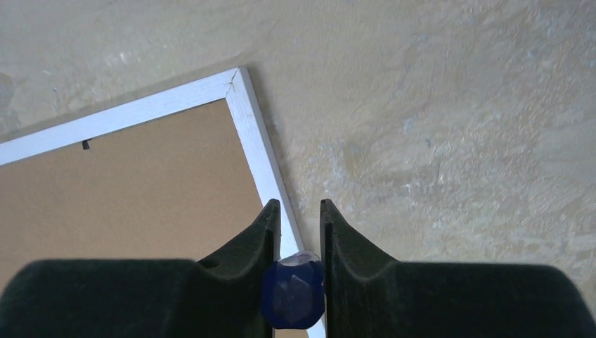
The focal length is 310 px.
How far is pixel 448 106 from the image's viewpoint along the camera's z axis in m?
0.187

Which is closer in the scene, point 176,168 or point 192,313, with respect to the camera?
point 192,313

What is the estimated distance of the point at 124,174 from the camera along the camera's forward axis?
0.753 feet

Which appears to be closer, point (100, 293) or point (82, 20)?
point (100, 293)

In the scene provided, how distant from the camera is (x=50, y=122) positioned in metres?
0.231

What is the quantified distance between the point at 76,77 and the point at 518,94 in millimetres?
294

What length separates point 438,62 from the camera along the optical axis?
0.591ft

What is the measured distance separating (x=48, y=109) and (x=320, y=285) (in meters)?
0.253

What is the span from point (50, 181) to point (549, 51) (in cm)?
35.7

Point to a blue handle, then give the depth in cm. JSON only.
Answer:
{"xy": [294, 294], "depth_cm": 9.0}

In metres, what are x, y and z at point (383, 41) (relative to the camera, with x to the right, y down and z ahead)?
(0.047, -0.079, 0.181)

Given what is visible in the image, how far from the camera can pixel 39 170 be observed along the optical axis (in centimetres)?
24.0

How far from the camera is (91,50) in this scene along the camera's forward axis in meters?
0.208

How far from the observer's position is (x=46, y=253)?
0.266 m

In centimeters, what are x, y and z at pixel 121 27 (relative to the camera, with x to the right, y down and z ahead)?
(-12.1, -9.7, 20.0)

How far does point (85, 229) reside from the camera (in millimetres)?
251

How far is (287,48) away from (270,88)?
0.027m

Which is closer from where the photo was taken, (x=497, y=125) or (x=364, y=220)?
(x=497, y=125)
